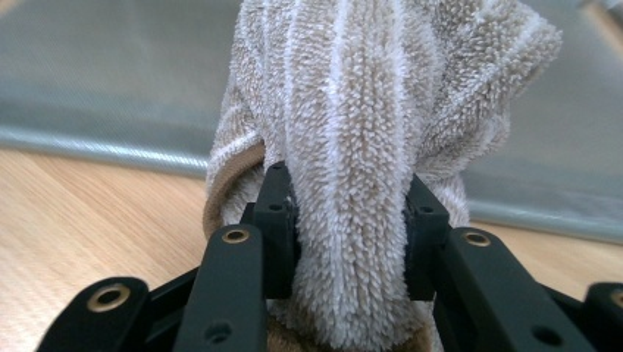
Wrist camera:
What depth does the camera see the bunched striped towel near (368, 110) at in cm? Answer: 7.9 cm
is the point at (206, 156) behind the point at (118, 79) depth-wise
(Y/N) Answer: N
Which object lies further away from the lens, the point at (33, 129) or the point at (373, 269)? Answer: the point at (33, 129)
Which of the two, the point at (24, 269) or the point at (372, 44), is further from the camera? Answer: the point at (24, 269)
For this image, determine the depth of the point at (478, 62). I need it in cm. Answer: 8.7 cm
